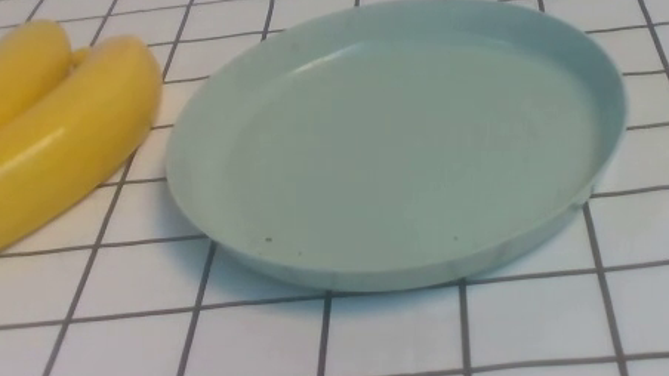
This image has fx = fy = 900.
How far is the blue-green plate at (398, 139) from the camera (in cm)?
37.2
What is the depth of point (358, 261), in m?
0.344
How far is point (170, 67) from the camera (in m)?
0.479
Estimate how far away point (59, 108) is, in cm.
38.5
